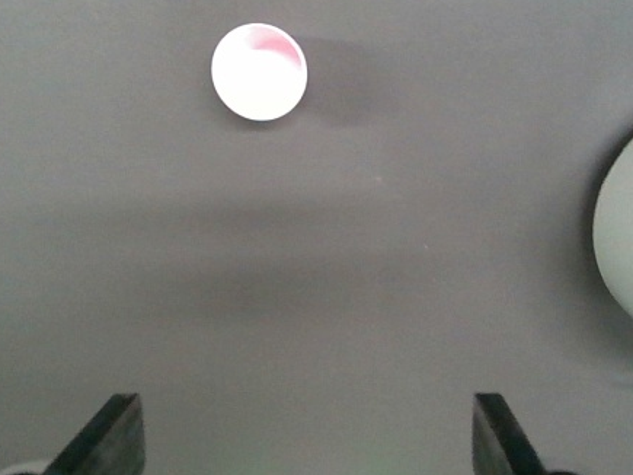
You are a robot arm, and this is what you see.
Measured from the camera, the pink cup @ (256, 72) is 20 in away.
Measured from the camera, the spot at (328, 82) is 21 in away.
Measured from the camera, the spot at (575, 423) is 25 in away.
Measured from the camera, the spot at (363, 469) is 27 in away.
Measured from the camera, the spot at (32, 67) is 22 in away.
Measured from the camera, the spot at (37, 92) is 22 in away.
